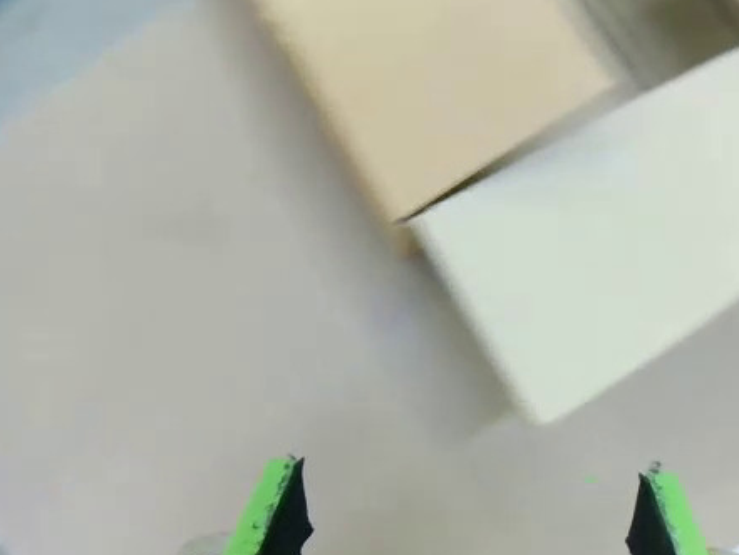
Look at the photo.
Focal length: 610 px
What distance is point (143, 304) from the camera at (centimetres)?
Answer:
Estimated at 40.8 cm.
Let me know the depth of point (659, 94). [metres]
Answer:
The camera is 0.305 m from point (659, 94).
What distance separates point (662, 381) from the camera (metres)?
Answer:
Roughly 0.391 m.
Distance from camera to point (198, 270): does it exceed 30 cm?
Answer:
Yes
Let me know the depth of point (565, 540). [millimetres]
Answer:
Estimated at 378 mm.
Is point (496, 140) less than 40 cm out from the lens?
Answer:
Yes
